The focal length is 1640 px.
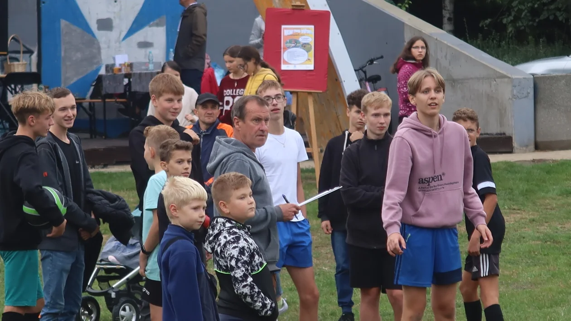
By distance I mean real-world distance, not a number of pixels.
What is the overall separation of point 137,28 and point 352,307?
1599 cm

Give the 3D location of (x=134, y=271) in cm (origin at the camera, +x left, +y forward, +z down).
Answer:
(122, 1325, 90)

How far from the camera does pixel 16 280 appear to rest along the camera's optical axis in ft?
35.9

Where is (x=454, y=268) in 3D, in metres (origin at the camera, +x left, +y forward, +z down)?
(-1.06, 10.27, 0.67)

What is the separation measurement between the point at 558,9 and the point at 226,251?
3015cm

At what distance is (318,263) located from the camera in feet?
55.7

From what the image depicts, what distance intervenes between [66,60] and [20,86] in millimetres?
1987

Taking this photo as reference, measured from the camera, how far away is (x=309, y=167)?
24812 millimetres

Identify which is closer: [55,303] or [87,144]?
[55,303]

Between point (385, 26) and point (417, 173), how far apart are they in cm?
2113

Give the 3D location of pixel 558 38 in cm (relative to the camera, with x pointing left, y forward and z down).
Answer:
(-667, 4003, -298)

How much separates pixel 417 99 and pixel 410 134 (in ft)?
0.85

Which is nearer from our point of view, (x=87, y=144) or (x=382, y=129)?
(x=382, y=129)

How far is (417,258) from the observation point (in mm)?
10086

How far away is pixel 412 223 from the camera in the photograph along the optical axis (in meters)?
10.1

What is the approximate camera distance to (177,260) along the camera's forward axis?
845 centimetres

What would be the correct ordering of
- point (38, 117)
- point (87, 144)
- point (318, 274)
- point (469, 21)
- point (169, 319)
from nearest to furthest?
point (169, 319) → point (38, 117) → point (318, 274) → point (87, 144) → point (469, 21)

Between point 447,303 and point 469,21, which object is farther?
point 469,21

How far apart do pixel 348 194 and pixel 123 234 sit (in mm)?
1657

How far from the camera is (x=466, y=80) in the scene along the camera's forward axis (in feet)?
92.6

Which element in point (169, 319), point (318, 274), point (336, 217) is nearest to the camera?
point (169, 319)

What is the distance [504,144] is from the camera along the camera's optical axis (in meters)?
26.6

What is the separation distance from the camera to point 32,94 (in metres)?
10.7
